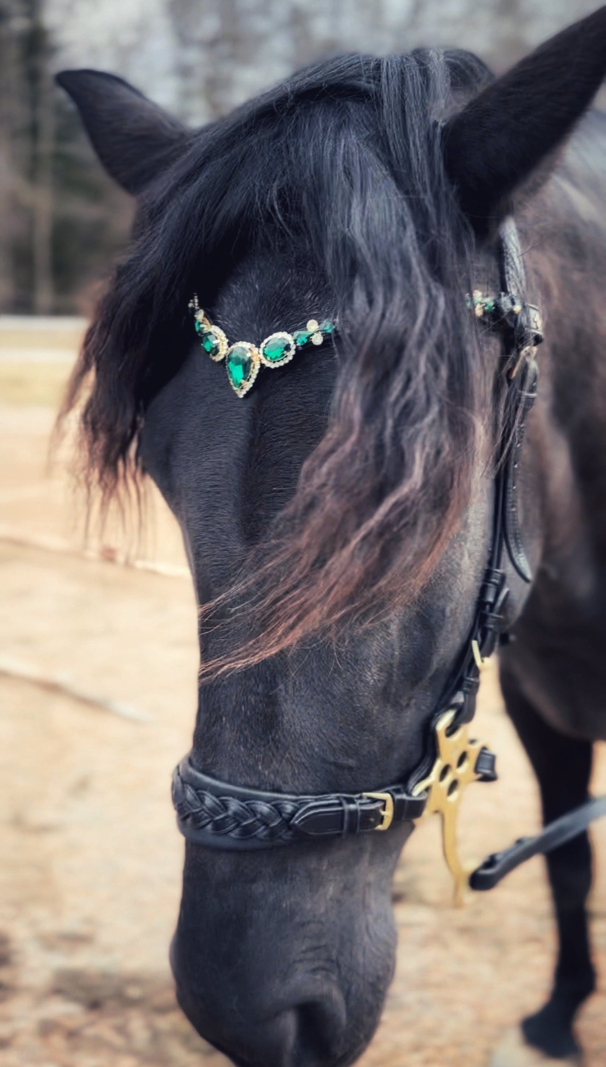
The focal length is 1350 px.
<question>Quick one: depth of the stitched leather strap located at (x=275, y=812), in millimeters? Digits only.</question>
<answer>975</answer>
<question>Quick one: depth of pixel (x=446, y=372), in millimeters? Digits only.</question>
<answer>925</answer>
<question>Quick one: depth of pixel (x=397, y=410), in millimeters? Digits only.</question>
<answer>903</answer>
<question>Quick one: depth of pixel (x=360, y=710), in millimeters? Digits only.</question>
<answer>980</answer>
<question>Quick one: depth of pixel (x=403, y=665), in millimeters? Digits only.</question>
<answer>990</answer>
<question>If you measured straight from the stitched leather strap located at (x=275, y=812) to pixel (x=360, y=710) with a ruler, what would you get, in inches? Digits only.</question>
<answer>3.8</answer>
